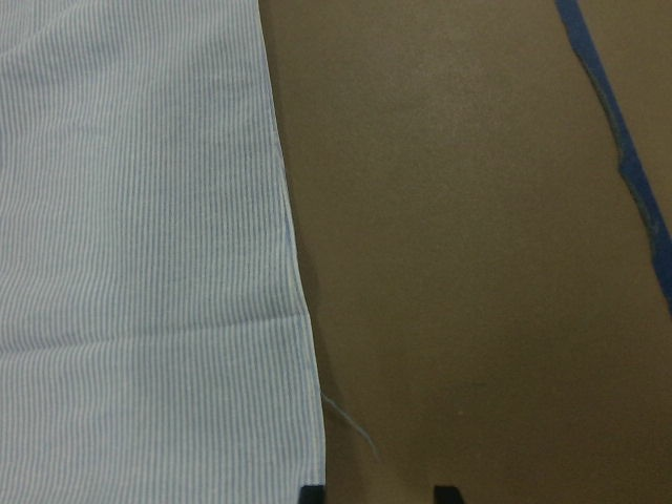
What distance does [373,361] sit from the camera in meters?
0.195

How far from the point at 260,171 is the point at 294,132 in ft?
0.085

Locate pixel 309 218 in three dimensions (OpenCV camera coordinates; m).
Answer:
(-0.013, -0.014, 0.220)

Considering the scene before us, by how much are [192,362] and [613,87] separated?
8.72 inches

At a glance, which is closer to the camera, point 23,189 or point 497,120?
point 497,120

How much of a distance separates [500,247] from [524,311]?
0.092 ft

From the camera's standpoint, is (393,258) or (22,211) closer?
(393,258)

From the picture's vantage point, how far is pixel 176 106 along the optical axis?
0.250 metres

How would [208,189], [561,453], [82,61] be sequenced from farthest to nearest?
[82,61] → [208,189] → [561,453]

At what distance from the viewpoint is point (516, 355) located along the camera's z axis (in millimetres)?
187

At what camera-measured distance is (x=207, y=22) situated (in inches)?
10.45

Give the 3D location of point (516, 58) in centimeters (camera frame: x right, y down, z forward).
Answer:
(8.5, -9.1, 23.1)

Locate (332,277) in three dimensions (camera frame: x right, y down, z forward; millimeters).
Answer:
(-2, 12, 209)

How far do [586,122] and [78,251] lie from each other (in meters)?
0.242

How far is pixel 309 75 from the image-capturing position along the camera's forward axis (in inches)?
9.72

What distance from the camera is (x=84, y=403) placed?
0.680 ft

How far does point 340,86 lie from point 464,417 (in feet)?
0.533

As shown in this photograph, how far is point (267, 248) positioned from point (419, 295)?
0.070 m

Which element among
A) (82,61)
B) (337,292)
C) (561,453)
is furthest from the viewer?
(82,61)

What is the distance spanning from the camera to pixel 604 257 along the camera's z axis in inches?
7.63

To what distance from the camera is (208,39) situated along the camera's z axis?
260 mm

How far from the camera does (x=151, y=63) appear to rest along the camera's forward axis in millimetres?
262

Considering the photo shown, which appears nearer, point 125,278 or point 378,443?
point 378,443
